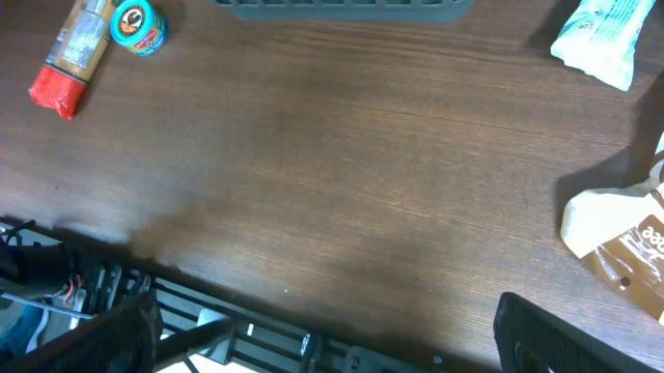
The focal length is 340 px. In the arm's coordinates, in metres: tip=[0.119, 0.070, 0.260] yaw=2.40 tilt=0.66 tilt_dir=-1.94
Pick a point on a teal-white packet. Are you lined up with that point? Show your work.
Teal-white packet: pixel (601, 30)
Spot straight below the gripper: (399, 264)
Offset right in the image ≈ 0.188 m
Offset up in the image ≈ 0.211 m
Image right, in the arm's axes = (cos(yaw), sin(yaw)) = (cos(2.40), sin(2.40)) = (-0.737, 0.675)
Image up, in the arm's axes = (-sin(yaw), cos(yaw)) = (-0.675, -0.737)
Move = offset right × image right + offset up × image up = 0.188 × (-0.737, 0.675) + 0.211 × (-0.675, -0.737) = (-0.281, -0.029) m
Goal = tip + move = (0.119, 0.070) + (-0.281, -0.029) = (-0.162, 0.041) m
Length of the move = √((-0.281)² + (-0.029)²) = 0.282 m
Lined up (within 0.02 m)? 0.282 ≥ 0.02, so no
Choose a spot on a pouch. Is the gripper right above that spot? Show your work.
Pouch: pixel (623, 233)
Spot straight below the gripper: (399, 264)
Offset right in the image ≈ 0.185 m
Offset up in the image ≈ 0.030 m
Image right, in the arm's axes = (cos(yaw), sin(yaw)) = (cos(2.40), sin(2.40)) = (-0.737, 0.675)
Image up, in the arm's axes = (-sin(yaw), cos(yaw)) = (-0.675, -0.737)
Move = offset right × image right + offset up × image up = 0.185 × (-0.737, 0.675) + 0.030 × (-0.675, -0.737) = (-0.157, 0.103) m
Goal = tip + move = (0.119, 0.070) + (-0.157, 0.103) = (-0.038, 0.173) m
Length of the move = √((-0.157)² + 0.103²) = 0.188 m
Lined up (within 0.02 m)? 0.188 ≥ 0.02, so no
